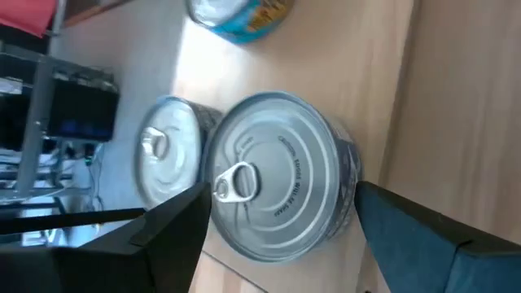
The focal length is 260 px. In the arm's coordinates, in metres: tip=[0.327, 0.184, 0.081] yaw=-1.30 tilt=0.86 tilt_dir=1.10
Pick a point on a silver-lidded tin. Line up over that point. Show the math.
Silver-lidded tin: at (280, 176)
Going straight down, the gripper lands at: (301, 195)
Error right in the picture: about -0.011 m
Error up in the picture: about 0.009 m
Picture right, in the arm's axes = (cos(yaw), sin(yaw)) = (cos(-1.30), sin(-1.30)) = (0.267, -0.964)
Picture up, in the arm's axes = (-sin(yaw), cos(yaw)) = (0.964, 0.267)
Move = error right * picture right + error up * picture up = -0.011 * (0.267, -0.964) + 0.009 * (0.964, 0.267) = (0.006, 0.013) m
New position = tip + move = (0.327, 0.184) + (0.006, 0.013) = (0.333, 0.197) m
Length of the move = sqrt(0.006^2 + 0.013^2) = 0.014 m
Lined up already (within 0.02 m)? 0.014 < 0.02, so yes
